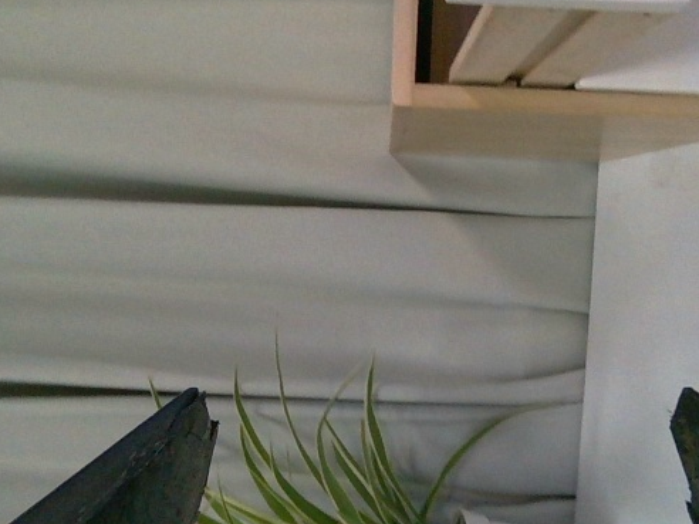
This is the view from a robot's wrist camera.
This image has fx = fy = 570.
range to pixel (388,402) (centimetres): 55
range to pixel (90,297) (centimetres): 55
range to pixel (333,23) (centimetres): 57
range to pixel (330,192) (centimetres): 55
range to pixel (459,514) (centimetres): 47
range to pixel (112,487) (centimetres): 7
